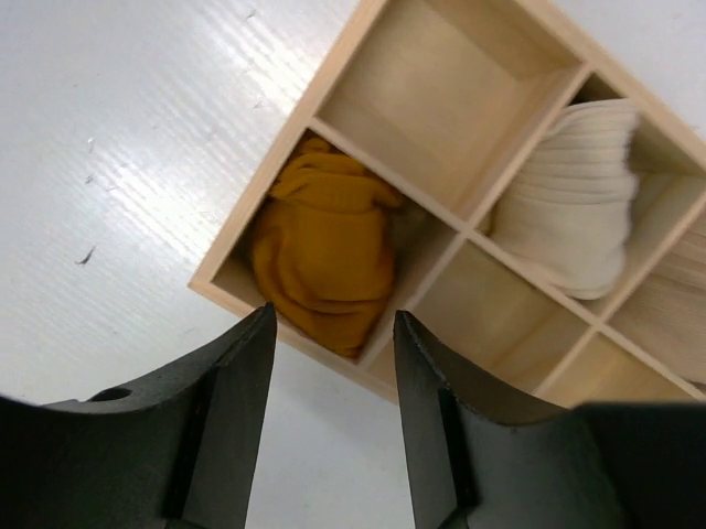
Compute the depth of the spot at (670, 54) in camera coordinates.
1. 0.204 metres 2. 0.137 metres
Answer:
1
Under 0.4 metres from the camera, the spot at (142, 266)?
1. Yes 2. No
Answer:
1
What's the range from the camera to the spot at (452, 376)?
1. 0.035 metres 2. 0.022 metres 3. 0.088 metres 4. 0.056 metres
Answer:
3
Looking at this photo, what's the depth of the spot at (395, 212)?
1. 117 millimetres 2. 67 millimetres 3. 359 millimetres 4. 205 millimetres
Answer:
4
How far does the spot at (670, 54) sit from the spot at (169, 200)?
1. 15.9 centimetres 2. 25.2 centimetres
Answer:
2
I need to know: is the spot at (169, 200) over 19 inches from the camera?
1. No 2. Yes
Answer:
1
